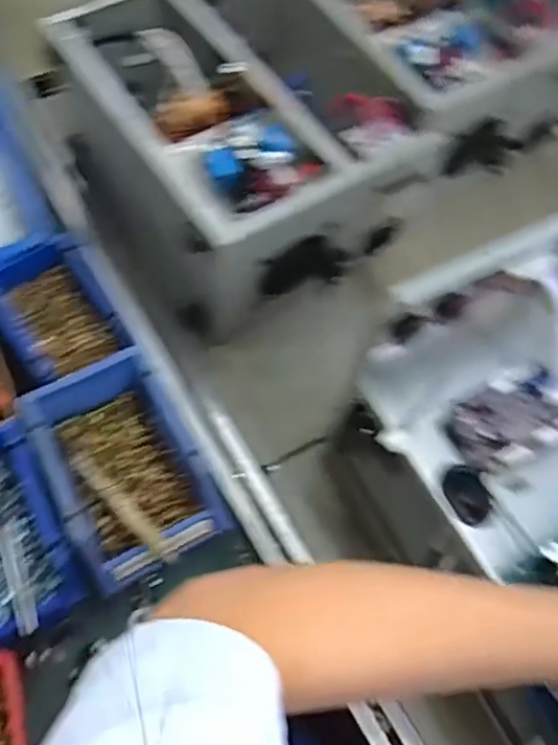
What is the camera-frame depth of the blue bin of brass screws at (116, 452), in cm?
60.7
